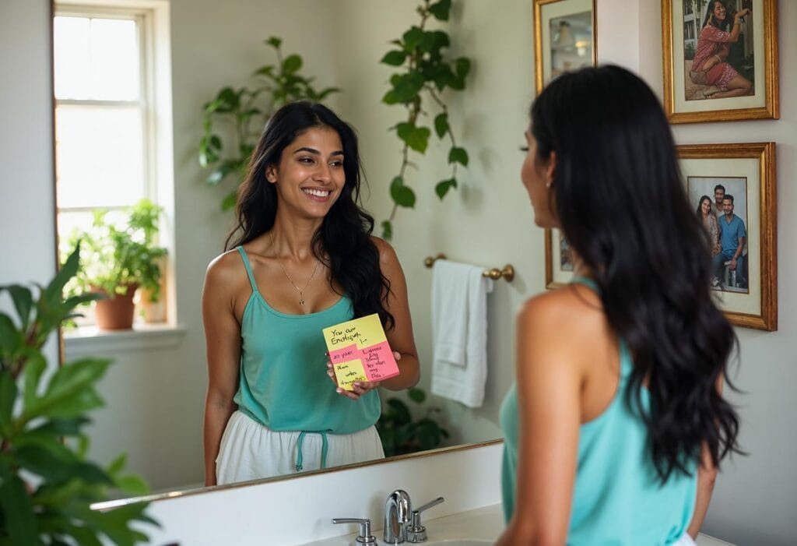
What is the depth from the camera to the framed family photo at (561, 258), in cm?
192.4
